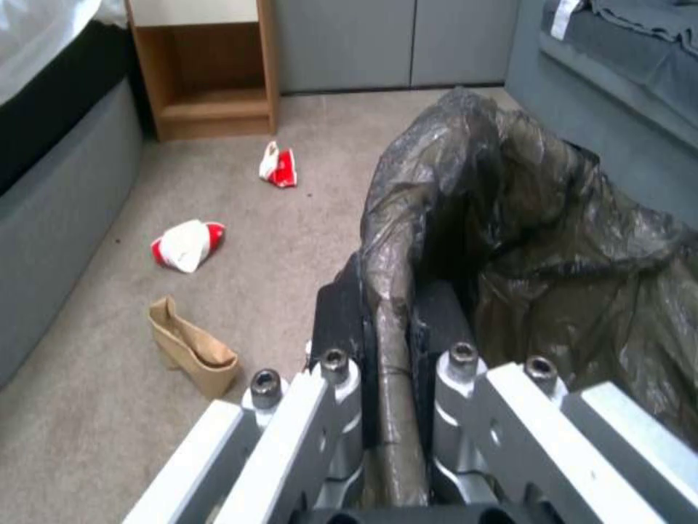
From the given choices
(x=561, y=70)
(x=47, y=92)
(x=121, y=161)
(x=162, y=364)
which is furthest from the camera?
(x=561, y=70)

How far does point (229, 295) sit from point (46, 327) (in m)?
0.351

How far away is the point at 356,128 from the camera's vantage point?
1286 mm

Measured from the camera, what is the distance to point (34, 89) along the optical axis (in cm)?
71.3

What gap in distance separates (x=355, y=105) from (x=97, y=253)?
3.164 feet

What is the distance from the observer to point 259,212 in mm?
966

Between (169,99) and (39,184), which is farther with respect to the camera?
(169,99)

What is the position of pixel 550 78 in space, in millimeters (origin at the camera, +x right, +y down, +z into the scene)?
(687, -476, 1205)

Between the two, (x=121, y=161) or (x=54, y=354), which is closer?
(x=54, y=354)

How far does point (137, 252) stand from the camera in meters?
0.857

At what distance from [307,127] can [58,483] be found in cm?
102.4

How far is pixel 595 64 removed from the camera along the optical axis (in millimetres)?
974

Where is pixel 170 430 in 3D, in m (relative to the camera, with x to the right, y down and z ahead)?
(-0.284, 0.198, 0.570)

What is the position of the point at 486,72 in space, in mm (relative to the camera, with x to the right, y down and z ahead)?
(574, -603, 1483)

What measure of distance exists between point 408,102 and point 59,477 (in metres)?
1.333

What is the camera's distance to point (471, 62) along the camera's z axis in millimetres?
1462

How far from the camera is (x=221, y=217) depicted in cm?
94.8

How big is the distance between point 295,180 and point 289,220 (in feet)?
0.490

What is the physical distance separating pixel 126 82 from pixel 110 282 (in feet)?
1.704

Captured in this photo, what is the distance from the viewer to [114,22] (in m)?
0.990

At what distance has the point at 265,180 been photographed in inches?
42.11

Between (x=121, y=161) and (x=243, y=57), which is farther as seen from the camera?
(x=243, y=57)

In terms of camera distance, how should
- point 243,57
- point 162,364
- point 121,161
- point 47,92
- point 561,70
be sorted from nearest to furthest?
point 162,364
point 47,92
point 121,161
point 561,70
point 243,57
